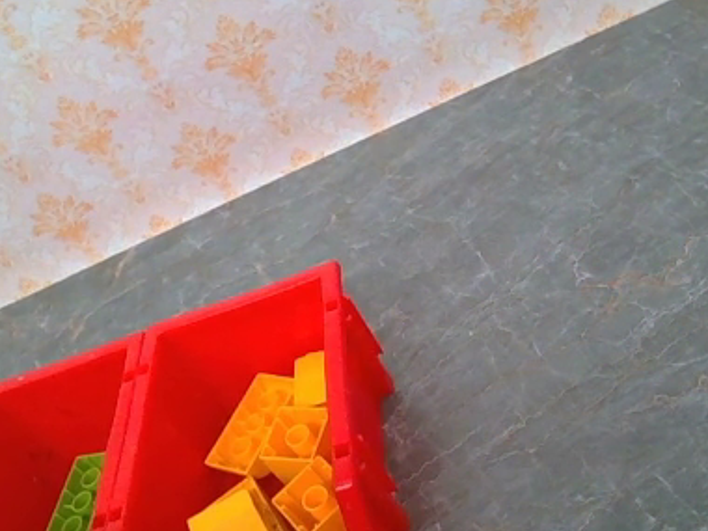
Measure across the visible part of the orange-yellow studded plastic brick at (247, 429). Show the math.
Actual size ≈ 5.6 cm
Edge pixels: (233, 472), (267, 375)
Apparent size = √((267 − 233)² + (472 − 375)²) = 103 px
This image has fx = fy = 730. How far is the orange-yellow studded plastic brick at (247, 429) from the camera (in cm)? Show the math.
Depth = focal length × actual size / apparent size = 730 × 5.6 / 103 = 39.7 cm
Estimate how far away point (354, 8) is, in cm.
56.4
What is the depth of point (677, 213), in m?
0.430
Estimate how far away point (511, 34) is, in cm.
59.9
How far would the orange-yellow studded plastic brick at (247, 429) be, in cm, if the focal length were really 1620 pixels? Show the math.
Depth = focal length × actual size / apparent size = 1620 × 5.6 / 103 = 88.1 cm
